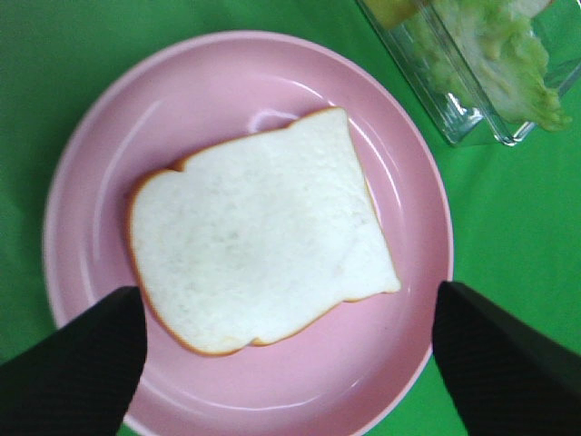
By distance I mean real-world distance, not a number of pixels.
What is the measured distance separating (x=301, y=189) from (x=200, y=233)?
5.7 centimetres

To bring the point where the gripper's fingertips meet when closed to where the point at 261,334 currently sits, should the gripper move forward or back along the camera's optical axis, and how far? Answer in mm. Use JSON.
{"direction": "forward", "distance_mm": 97}

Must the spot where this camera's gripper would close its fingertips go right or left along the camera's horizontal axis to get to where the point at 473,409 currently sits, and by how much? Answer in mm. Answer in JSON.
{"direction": "right", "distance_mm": 41}

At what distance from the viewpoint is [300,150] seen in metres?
0.23

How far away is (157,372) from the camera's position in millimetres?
210

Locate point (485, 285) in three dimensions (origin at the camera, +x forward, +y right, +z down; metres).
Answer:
(0.309, 0.135, 0.060)

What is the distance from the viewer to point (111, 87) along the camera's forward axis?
189mm

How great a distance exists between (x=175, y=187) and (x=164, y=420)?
10.3 centimetres

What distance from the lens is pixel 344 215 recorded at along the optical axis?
0.791ft

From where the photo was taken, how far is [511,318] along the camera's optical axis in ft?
0.32

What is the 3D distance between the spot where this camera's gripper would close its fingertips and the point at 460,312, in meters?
0.04

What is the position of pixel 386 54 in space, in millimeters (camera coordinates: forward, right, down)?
(292, 63, -94)

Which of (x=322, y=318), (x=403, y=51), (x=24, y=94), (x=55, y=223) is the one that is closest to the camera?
(x=55, y=223)

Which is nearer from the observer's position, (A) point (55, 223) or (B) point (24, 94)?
(A) point (55, 223)

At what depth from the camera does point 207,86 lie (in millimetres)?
227

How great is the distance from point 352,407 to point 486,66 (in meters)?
0.19

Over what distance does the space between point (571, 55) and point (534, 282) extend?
0.17m

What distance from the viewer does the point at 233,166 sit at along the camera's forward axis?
8.60 inches

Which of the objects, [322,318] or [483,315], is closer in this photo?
[483,315]

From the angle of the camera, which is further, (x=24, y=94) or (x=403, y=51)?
(x=403, y=51)

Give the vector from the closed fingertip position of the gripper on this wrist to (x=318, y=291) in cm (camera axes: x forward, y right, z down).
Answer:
(11.0, 1.5, 1.6)

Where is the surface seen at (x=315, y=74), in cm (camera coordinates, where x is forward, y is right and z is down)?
(24.4, 1.4, -6.8)

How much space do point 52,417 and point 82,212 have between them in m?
0.14

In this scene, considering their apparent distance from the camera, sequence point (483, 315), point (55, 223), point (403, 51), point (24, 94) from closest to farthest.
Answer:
point (483, 315)
point (55, 223)
point (24, 94)
point (403, 51)

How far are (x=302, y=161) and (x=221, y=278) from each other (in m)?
0.07

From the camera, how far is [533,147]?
1.119 feet

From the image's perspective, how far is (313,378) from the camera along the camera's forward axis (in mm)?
245
